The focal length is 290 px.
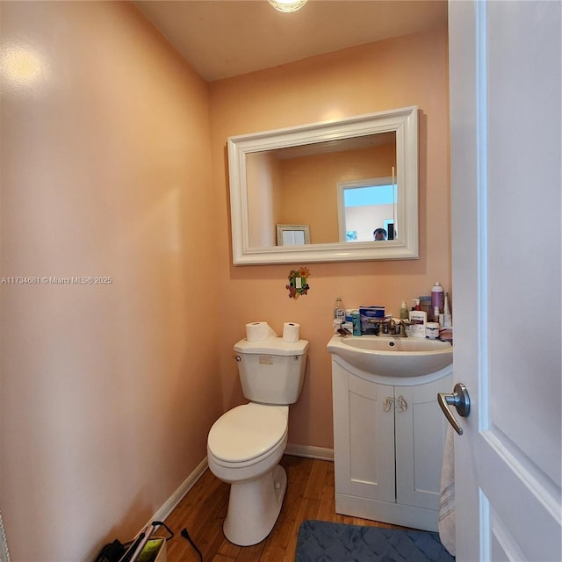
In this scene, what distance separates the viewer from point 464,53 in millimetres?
573

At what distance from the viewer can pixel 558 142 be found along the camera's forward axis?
1.16 feet

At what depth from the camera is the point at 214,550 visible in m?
1.26

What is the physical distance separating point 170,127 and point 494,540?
1.89 meters

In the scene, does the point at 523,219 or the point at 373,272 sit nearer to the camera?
the point at 523,219

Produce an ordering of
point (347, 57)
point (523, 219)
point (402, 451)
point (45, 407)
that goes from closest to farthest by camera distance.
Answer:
1. point (523, 219)
2. point (45, 407)
3. point (402, 451)
4. point (347, 57)

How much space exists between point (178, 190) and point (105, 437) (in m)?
1.19

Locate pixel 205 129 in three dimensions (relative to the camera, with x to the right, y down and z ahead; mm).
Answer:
(-483, -964, 1846)

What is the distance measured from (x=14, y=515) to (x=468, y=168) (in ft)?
4.78

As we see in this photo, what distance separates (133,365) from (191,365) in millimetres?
437

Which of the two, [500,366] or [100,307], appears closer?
[500,366]

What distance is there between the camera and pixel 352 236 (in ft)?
5.47

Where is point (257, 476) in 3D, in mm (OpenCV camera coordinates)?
(-99, 830, 1232)

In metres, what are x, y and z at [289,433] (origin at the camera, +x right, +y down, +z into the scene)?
(0.05, 1.00, 1.90)

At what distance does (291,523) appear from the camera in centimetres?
137

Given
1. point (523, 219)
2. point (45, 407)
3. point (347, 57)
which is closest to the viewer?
point (523, 219)

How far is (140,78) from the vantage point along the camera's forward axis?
52.7 inches

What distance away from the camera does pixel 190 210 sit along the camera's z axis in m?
1.68

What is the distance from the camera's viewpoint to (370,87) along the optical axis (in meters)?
1.60

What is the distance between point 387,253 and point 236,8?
54.7 inches

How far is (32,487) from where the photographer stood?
2.87 feet

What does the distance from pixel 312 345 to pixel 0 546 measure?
1424 mm
